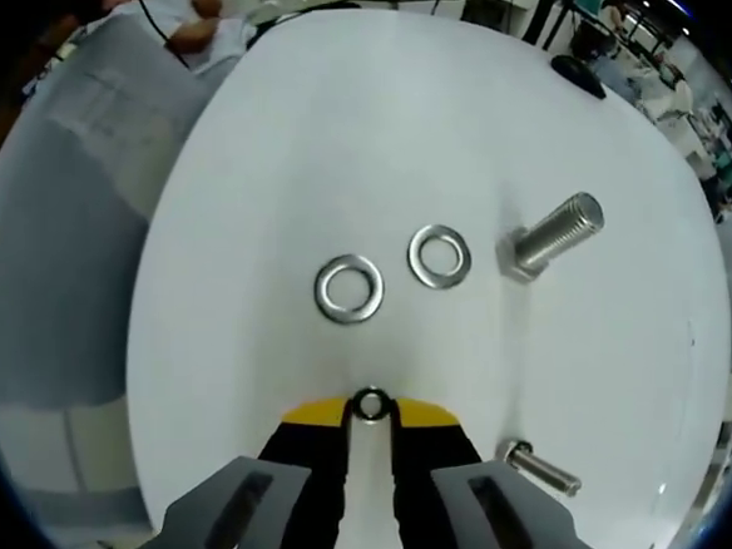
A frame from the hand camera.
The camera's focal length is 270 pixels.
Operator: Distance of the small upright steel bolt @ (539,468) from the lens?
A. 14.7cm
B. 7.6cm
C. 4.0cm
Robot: B
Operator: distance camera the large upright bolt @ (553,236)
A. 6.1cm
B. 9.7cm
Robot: B
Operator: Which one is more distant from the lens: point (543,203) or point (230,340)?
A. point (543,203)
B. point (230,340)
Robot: A
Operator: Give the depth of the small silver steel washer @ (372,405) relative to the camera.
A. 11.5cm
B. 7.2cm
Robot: A
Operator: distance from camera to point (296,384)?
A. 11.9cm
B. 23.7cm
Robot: A
